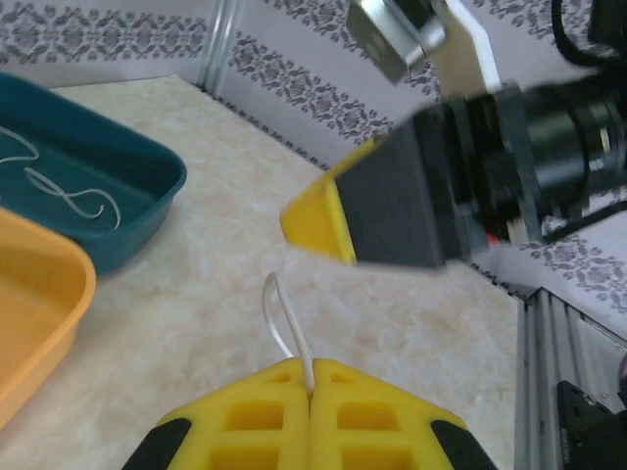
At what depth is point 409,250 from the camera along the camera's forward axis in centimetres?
14.9

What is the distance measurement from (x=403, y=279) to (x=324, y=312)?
0.496 feet

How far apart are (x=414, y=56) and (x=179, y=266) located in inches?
11.60

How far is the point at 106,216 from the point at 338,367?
36.5cm

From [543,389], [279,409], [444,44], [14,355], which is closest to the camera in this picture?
[279,409]

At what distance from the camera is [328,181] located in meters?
0.147

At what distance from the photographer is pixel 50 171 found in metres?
0.398

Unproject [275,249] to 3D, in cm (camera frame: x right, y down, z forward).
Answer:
(-3.7, 1.3, 45.6)

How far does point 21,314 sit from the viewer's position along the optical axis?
280mm

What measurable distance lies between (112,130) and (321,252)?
1.113ft

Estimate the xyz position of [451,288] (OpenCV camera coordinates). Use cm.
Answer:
(20.3, 7.1, 54.1)

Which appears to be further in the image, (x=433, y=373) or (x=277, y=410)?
(x=433, y=373)

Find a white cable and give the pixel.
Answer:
[295,326]

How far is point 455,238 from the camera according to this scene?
0.150 metres

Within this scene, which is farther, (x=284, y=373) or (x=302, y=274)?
(x=302, y=274)

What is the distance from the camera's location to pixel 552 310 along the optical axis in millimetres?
606

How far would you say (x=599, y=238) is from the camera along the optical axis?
0.579m

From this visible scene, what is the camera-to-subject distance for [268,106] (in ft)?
2.454
